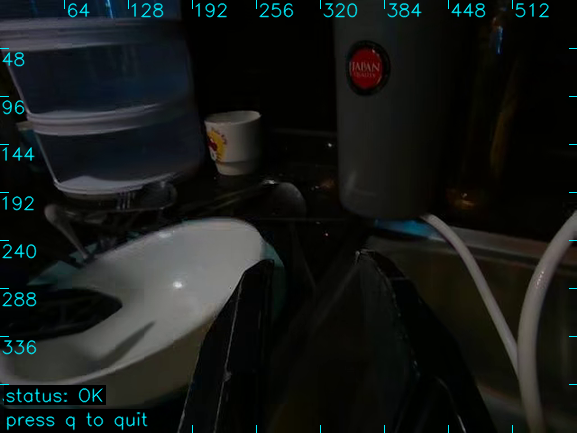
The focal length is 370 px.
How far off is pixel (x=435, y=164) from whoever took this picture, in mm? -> about 383 mm
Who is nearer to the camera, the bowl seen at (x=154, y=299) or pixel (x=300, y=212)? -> the bowl seen at (x=154, y=299)
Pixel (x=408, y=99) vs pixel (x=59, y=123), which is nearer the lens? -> pixel (x=408, y=99)
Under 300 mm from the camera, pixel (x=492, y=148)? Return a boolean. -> false
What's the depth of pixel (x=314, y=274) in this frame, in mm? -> about 350 mm
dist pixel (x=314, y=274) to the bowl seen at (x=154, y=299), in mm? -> about 147 mm
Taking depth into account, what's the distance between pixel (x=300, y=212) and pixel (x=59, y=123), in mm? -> about 330 mm
